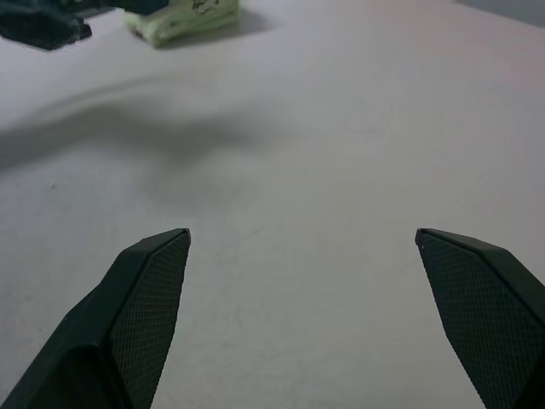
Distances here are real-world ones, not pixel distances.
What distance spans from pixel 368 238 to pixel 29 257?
0.695 ft

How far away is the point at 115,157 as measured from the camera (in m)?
0.258

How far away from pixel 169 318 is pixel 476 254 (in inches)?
2.92

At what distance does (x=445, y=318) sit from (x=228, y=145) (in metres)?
0.210

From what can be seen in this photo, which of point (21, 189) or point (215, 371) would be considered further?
point (21, 189)

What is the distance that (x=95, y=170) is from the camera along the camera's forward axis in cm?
24.9

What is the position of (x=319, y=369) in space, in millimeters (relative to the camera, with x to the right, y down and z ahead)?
(23, 79, 161)

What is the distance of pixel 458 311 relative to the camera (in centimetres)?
8.1

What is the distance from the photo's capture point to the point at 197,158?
25.8 cm

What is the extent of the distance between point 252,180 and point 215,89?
12.4 centimetres

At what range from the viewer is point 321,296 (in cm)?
18.8

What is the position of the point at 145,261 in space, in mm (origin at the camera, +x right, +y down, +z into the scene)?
(-27, 12, 72)

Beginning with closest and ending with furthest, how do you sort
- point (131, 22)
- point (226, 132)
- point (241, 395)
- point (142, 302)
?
point (142, 302), point (241, 395), point (226, 132), point (131, 22)

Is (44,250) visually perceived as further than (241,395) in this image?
Yes

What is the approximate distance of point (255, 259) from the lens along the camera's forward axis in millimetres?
204

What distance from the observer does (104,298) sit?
0.206ft

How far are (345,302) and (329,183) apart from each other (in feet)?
0.294

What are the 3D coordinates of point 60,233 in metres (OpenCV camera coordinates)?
(-0.137, 0.018, 0.216)

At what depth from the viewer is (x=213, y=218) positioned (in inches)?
8.80

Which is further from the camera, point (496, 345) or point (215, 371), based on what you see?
point (215, 371)

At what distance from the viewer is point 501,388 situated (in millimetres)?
67

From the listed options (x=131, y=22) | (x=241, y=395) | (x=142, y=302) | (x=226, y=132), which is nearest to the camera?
(x=142, y=302)

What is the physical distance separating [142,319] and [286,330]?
12.1 cm
